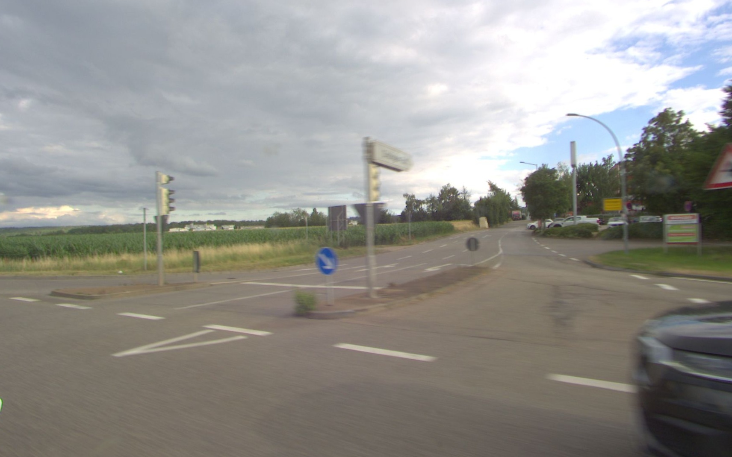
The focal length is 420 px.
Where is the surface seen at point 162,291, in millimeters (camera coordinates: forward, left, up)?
(13497, 6501, -1929)

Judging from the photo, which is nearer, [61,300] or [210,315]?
[210,315]

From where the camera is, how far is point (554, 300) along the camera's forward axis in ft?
33.7

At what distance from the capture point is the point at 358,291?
12.3 m

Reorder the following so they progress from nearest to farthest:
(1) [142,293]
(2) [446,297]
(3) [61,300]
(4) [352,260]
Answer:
(2) [446,297] → (3) [61,300] → (1) [142,293] → (4) [352,260]

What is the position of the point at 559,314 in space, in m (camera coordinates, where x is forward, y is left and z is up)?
(8.57, -4.00, -1.72)

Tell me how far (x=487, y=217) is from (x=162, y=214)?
70580 mm

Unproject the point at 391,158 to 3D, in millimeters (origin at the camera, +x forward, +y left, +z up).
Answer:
(11113, -669, 1772)

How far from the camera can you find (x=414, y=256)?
98.0 feet

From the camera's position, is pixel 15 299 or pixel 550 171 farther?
pixel 550 171

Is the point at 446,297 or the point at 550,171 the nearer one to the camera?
the point at 446,297

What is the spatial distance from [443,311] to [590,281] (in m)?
7.62

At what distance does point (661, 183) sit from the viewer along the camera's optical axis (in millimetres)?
34377

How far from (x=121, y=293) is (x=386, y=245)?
32033 mm

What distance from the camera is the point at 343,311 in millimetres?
8454

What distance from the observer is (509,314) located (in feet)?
28.0

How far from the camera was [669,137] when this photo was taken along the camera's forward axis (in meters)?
37.1

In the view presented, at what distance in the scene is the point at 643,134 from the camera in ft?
127

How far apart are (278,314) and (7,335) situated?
180 inches

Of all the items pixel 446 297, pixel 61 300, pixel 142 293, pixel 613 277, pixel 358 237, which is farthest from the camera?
pixel 358 237

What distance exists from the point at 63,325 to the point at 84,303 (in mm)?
3427

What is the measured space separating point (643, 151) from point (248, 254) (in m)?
34.9

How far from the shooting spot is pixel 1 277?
1971cm
